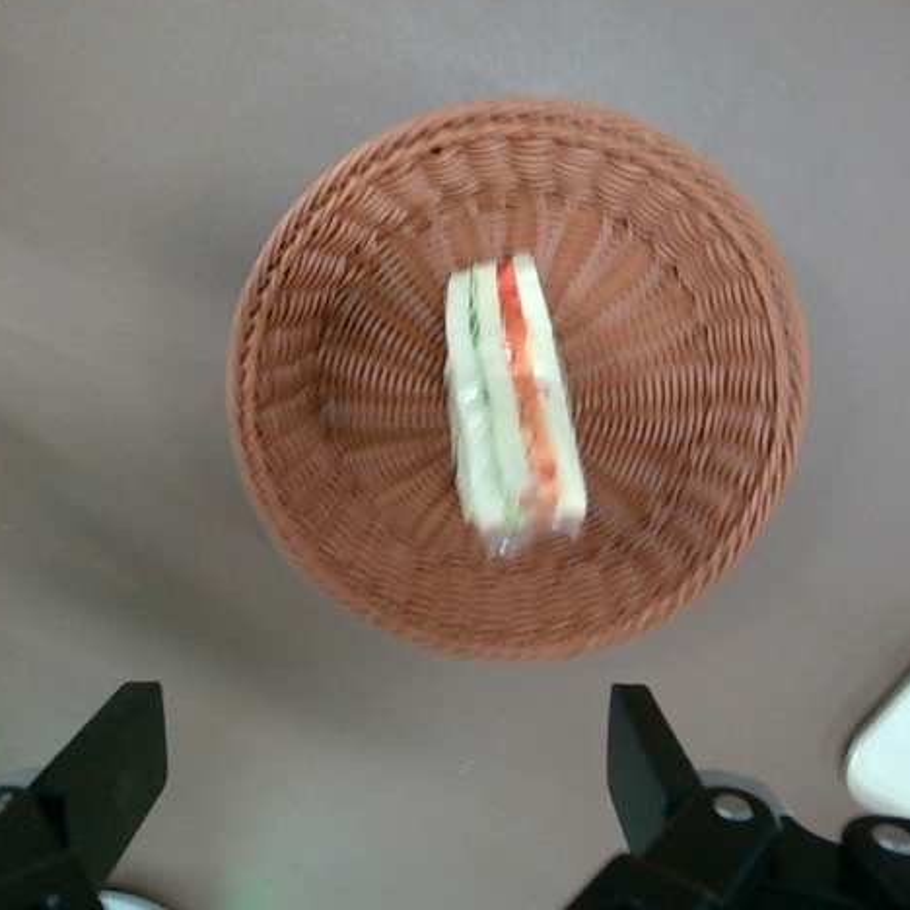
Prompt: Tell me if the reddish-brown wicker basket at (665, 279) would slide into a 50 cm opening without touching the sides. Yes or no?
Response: yes

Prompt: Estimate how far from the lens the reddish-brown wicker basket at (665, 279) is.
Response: 40.2 cm

